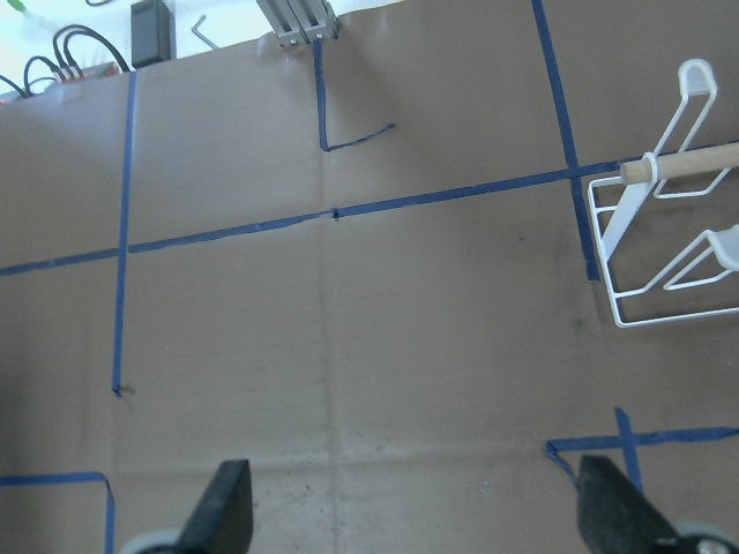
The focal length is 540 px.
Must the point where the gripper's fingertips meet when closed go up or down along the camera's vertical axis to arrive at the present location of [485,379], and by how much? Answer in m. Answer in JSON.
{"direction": "down", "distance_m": 0.033}

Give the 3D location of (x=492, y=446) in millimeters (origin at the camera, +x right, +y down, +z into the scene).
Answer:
(103, 145, 459)

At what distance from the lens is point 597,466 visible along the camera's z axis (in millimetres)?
136

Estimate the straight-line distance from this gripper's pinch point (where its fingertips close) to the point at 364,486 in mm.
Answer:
343

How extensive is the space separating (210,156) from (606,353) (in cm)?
45.8

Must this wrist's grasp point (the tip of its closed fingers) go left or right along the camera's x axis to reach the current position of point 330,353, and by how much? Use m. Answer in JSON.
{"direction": "left", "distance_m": 0.051}

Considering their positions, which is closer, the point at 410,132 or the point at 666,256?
the point at 666,256

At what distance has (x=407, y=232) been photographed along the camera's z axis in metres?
0.526

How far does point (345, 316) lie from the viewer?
0.521 m

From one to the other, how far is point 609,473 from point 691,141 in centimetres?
44.5

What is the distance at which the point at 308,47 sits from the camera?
0.605 metres

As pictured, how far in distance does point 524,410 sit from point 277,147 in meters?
0.370

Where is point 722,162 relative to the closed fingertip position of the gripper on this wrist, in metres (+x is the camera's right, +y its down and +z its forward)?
(0.185, -0.122, 0.141)

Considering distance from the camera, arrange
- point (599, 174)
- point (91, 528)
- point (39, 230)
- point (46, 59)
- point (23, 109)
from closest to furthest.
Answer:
point (599, 174) → point (91, 528) → point (39, 230) → point (23, 109) → point (46, 59)

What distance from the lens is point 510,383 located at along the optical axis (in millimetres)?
467

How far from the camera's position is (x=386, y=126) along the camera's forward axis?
1.840 ft

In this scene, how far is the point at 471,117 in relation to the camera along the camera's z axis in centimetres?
53.9

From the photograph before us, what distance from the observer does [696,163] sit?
11.89 inches

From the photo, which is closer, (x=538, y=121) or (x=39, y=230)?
(x=538, y=121)

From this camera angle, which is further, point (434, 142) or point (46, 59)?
point (46, 59)

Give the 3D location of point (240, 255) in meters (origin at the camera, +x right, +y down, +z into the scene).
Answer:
(-0.138, -0.023, 0.567)

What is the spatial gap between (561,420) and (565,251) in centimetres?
14.8

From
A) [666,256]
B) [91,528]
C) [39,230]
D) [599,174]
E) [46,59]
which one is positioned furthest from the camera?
[46,59]

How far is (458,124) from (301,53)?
205 mm

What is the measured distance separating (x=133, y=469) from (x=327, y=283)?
271 millimetres

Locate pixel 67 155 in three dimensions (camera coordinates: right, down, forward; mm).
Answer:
(-378, -151, 665)

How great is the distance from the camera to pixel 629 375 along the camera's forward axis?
44.5cm
